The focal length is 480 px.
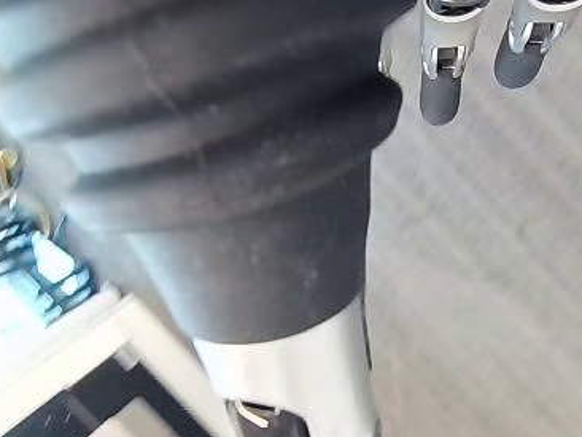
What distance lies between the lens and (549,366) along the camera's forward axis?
0.75 meters

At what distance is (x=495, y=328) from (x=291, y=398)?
80.3cm

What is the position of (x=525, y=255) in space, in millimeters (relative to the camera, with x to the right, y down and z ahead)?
(344, 54, 693)

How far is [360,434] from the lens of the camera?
0.07m

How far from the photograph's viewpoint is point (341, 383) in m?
0.06

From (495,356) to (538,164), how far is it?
0.35 meters

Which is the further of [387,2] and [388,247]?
[388,247]

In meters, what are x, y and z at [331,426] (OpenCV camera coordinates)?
(0.005, 0.028, 0.063)

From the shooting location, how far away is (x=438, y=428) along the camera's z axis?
0.95m

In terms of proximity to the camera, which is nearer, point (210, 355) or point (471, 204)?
point (210, 355)

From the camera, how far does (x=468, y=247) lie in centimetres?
74.0

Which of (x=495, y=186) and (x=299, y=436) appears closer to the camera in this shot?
(x=299, y=436)

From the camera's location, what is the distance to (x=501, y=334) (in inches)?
30.46

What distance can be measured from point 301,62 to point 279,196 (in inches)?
0.59

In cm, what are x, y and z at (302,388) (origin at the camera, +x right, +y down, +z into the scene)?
(0.2, 2.2, 6.2)

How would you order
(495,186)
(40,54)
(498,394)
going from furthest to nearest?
(498,394)
(495,186)
(40,54)

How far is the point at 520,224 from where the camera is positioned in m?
0.68

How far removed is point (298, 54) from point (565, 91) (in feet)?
2.06

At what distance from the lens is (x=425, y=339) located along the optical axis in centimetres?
86.9

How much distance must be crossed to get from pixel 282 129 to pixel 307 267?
0.02 metres

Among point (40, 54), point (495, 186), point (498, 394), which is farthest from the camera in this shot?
point (498, 394)

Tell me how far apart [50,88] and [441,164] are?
0.71 metres

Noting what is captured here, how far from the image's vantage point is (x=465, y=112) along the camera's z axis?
65.4 centimetres
